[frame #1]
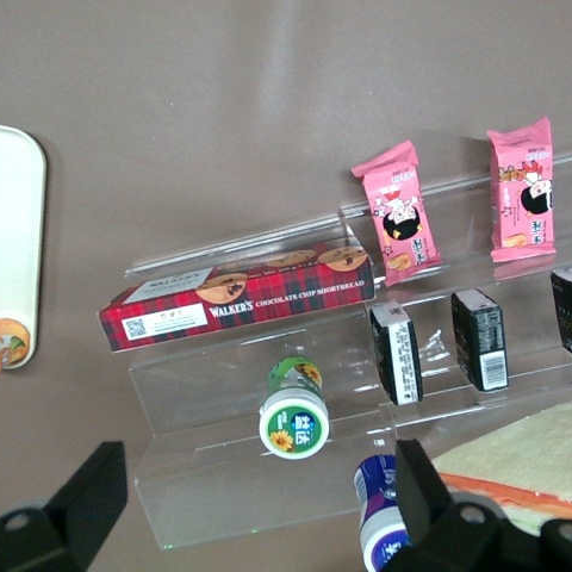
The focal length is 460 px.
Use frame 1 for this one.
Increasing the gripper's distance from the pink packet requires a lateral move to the left.
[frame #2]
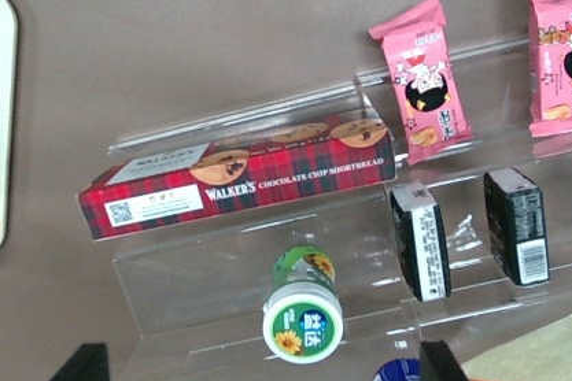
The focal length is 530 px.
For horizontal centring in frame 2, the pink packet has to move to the left.
